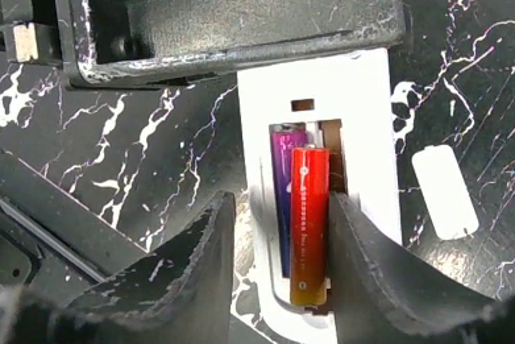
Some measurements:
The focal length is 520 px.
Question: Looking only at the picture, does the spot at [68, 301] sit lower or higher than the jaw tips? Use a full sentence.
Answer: The spot at [68, 301] is lower in the picture.

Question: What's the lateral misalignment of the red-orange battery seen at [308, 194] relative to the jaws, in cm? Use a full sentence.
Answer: The side-to-side move that centers the gripper on the red-orange battery seen at [308, 194] is 0.7 centimetres to the right.

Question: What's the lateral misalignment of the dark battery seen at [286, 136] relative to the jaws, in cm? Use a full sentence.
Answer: The side-to-side move that centers the gripper on the dark battery seen at [286, 136] is 0.1 centimetres to the right.

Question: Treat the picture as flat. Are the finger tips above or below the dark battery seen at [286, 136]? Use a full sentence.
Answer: In the picture, the finger tips are below the dark battery seen at [286, 136].

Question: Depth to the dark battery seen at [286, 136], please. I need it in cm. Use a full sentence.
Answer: In this image, the depth of the dark battery seen at [286, 136] is roughly 14.8 centimetres.

